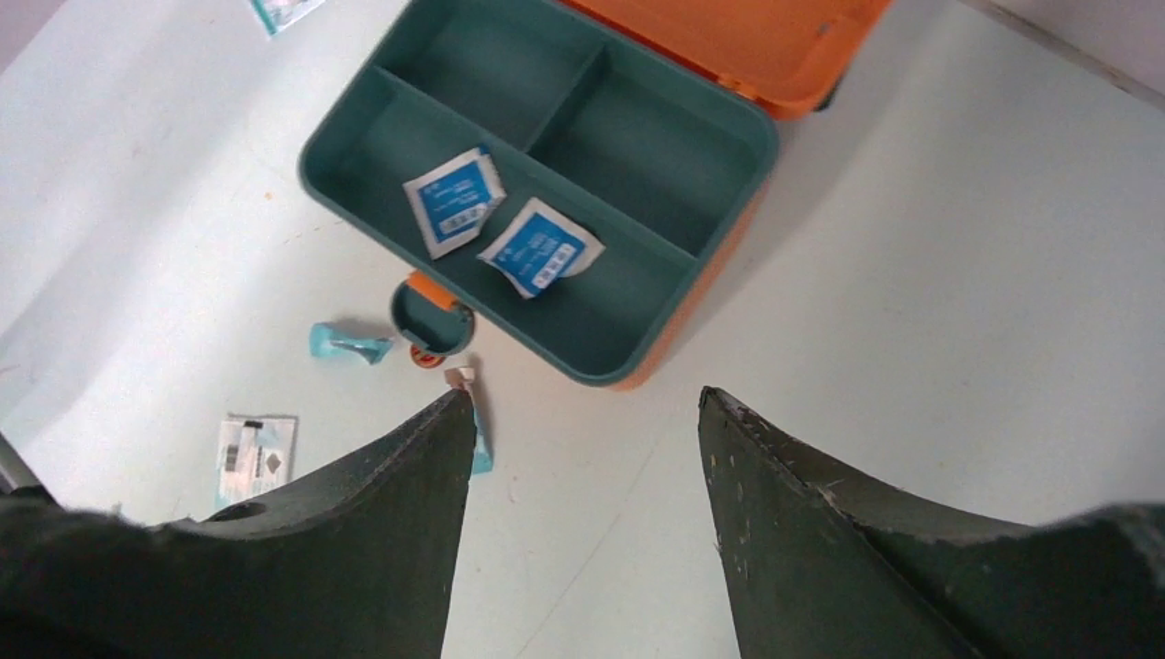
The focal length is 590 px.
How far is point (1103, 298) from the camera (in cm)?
36.0
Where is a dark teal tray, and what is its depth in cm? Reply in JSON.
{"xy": [620, 140], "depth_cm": 31.4}
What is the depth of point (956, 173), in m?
0.39
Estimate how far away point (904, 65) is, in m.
0.40
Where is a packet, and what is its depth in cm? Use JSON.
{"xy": [544, 250], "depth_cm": 30.6}
